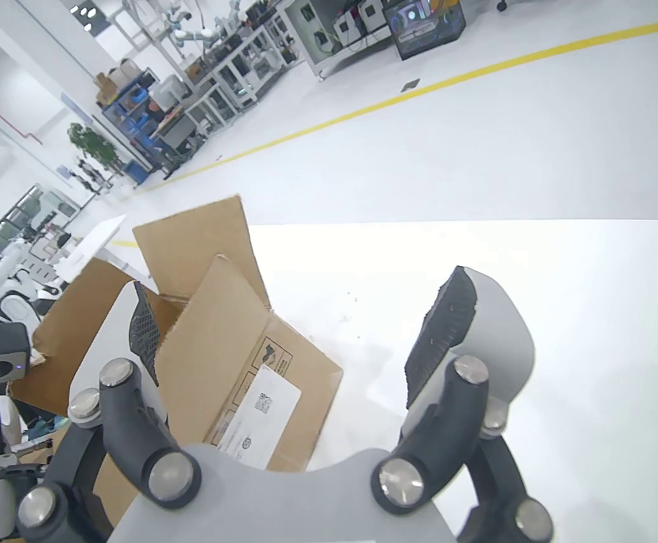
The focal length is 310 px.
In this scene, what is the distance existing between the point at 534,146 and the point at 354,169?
946 mm

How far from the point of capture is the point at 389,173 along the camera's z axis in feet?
5.669

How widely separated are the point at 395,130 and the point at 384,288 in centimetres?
178.8

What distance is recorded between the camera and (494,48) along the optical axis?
192.2cm

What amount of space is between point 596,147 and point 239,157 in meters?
3.126

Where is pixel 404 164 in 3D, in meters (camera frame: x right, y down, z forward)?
(0.396, -0.572, 1.704)

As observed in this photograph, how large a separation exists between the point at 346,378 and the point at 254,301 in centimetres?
17.1

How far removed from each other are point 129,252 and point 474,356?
4120 mm

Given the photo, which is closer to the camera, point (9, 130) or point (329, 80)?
point (329, 80)

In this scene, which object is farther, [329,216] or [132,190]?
[132,190]

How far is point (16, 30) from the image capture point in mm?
3423

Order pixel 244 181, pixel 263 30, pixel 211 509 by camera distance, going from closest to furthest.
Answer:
pixel 211 509
pixel 244 181
pixel 263 30

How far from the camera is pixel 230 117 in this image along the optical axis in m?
4.752

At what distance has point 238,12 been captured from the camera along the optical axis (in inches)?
170.62

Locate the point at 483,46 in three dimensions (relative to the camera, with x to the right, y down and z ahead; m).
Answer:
(1.000, -1.454, 2.007)

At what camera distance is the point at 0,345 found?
17.3 cm

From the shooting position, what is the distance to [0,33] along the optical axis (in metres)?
3.385

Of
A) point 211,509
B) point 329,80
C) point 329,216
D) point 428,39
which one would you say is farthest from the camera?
point 329,80

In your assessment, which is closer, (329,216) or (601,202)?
(601,202)

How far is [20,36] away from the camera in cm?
346.5

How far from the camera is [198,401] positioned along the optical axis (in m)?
0.265

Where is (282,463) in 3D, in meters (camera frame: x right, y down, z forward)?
(-0.055, 0.221, 0.338)

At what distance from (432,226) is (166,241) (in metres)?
0.391
